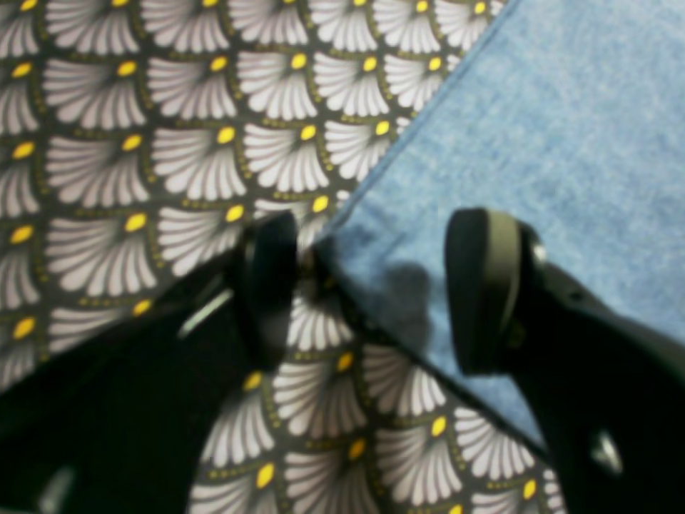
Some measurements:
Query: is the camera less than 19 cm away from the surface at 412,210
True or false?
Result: true
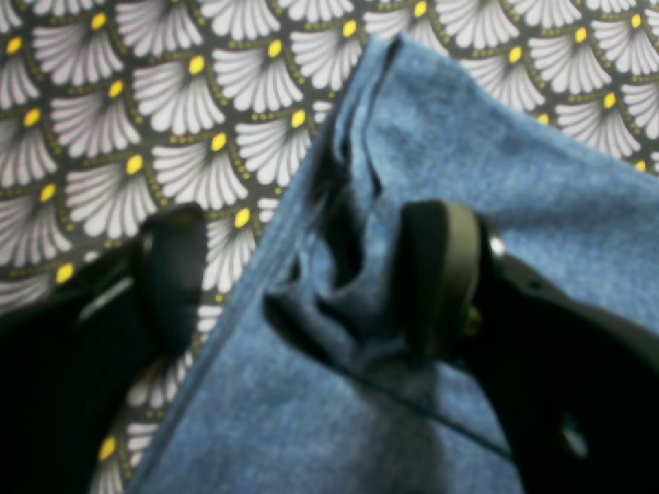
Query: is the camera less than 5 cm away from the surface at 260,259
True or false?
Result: false
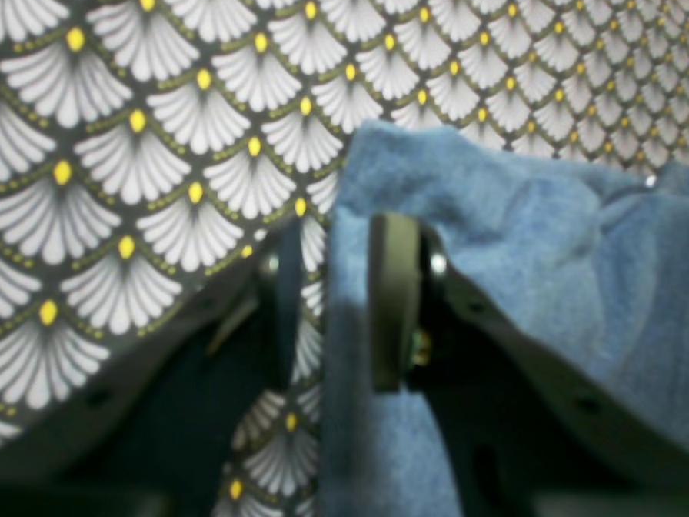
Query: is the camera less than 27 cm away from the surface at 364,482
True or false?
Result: true
